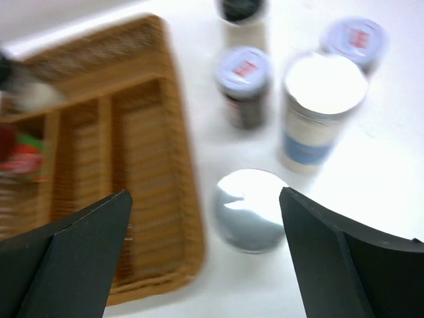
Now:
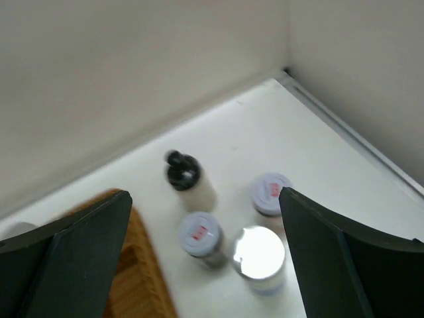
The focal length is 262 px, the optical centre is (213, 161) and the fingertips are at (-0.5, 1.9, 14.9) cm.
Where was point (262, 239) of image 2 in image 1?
[336, 68]
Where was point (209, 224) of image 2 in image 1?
[259, 62]
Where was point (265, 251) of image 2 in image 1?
[336, 82]
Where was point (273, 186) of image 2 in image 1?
[357, 33]
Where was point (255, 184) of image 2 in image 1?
[332, 29]
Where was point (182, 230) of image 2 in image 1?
[223, 62]
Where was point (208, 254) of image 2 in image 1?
[247, 99]
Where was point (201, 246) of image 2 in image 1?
[241, 85]
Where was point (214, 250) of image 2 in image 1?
[255, 97]
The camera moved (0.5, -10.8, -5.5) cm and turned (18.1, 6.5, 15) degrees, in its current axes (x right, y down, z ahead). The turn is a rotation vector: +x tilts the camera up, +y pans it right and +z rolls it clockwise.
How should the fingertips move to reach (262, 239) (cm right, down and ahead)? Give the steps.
Match in image 1: (336, 68)
Lens distortion: small
Corrected for the turn = (336, 68) rotated by (-18.1, -6.5, -15) degrees = (280, 134)
Parallax in y = 134 - 239 = -105 px
Pixels from centre = 134 - 161 = -27 px
Depth = (focal length · move down - pixels from centre · move ahead) / parallax = (262 · (-10.8) - (-27) · (-5.5)) / (-105) = (-2829.6 - 148.5) / (-105) = -2978.1 / (-105) = 28.4 cm
Right of the camera = (x - centre x) · depth / focal length = (262 - 213) · 28.4 / 262 = 5.3 cm
Down from the camera = (y - centre y) · depth / focal length = (239 - 161) · 28.4 / 262 = 8.5 cm
From the fingertips = (right, down, depth) - fingertips = (5.3, 8.5, 28.4) - (-0.5, 1.9, 14.9) = (5.8, 6.6, 13.5) cm
If I closed now, would that point be between the fingertips? no
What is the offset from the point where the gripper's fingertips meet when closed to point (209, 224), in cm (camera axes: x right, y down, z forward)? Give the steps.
Match in image 1: (259, 62)
Lens distortion: small
Corrected for the turn = (259, 62) rotated by (-18.1, -6.5, -15) degrees = (212, 145)
Parallax in y = 145 - 224 = -79 px
Pixels from centre = 145 - 161 = -16 px
Depth = (focal length · move down - pixels from centre · move ahead) / parallax = (262 · (-10.8) - (-16) · (-5.5)) / (-79) = (-2829.6 - 88) / (-79) = -2917.6 / (-79) = 36.9 cm
Right of the camera = (x - centre x) · depth / focal length = (209 - 213) · 36.9 / 262 = -0.6 cm
Down from the camera = (y - centre y) · depth / focal length = (224 - 161) · 36.9 / 262 = 8.9 cm
From the fingertips = (right, down, depth) - fingertips = (-0.6, 8.9, 36.9) - (-0.5, 1.9, 14.9) = (-0.1, 7.0, 22.0) cm
If I closed now, would that point be between the fingertips? no
